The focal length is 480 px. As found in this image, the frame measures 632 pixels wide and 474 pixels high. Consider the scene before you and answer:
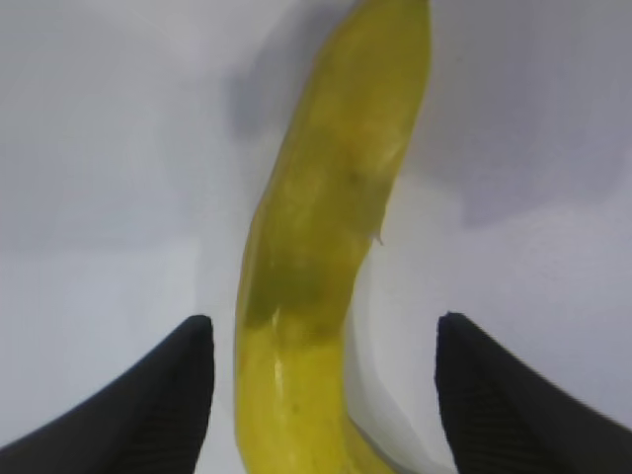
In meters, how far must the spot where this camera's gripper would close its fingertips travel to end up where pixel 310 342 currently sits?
0.021

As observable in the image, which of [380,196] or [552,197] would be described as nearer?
[380,196]

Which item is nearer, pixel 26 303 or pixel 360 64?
pixel 360 64

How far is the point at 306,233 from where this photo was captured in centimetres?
13.4

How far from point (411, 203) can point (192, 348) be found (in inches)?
3.64

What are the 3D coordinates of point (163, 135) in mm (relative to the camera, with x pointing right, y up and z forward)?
(-51, 28, 161)

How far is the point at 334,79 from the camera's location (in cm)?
13.1

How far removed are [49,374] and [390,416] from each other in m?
0.129

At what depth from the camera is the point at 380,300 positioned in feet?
0.571

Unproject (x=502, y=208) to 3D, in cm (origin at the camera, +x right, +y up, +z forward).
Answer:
(6.3, 0.4, 16.5)

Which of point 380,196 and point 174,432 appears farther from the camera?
point 380,196

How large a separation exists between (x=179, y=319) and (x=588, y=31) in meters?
0.166

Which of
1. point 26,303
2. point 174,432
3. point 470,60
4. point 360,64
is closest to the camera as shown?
point 174,432

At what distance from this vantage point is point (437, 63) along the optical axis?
0.155 meters

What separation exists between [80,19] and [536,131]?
149 mm

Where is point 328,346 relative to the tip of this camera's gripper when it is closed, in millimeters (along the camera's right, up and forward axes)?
(1, -5, 24)

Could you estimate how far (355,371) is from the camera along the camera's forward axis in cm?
18.1

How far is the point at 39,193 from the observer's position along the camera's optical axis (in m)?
0.166

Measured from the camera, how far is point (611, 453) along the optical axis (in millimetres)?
64

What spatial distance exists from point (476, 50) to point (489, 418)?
0.112 m

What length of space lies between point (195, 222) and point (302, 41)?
0.070 m

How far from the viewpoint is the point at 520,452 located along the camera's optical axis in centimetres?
7.5

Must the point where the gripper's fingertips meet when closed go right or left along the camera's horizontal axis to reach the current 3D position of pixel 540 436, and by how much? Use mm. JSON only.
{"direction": "right", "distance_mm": 29}

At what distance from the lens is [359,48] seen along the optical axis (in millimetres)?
129

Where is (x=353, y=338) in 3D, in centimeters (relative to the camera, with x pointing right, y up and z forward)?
(1.3, -4.3, 17.8)

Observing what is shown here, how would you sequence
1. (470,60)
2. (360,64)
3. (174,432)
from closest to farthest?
(174,432) → (360,64) → (470,60)

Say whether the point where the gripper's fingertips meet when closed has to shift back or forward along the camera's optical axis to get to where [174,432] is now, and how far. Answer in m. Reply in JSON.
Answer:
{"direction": "back", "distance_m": 0.028}
